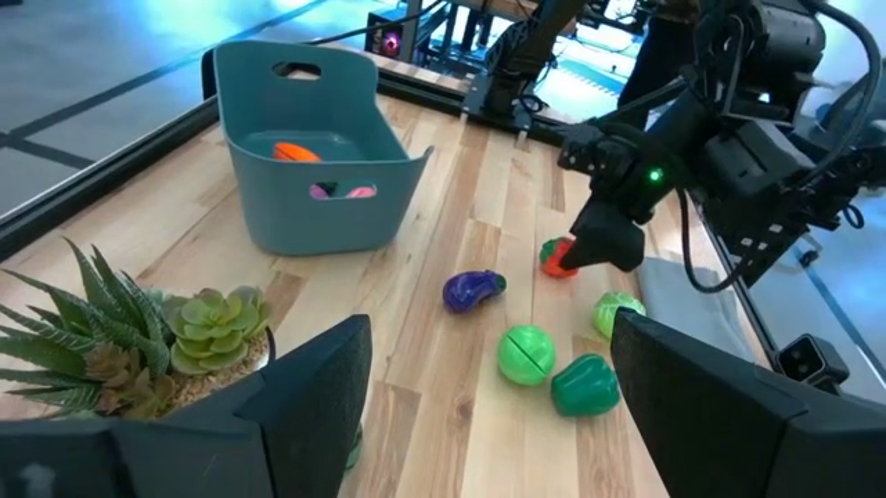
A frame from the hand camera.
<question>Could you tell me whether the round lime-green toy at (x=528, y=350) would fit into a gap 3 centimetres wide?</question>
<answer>No.</answer>
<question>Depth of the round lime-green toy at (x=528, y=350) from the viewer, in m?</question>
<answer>Approximately 0.370 metres.</answer>
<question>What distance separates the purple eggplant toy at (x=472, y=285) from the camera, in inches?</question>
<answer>The camera is 17.1 inches from the purple eggplant toy at (x=472, y=285).</answer>
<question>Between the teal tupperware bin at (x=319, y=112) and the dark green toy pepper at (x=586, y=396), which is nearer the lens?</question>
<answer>The dark green toy pepper is closer to the camera.</answer>
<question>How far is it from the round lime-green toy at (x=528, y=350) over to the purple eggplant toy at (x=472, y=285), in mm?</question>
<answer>Straight line: 90 millimetres.</answer>
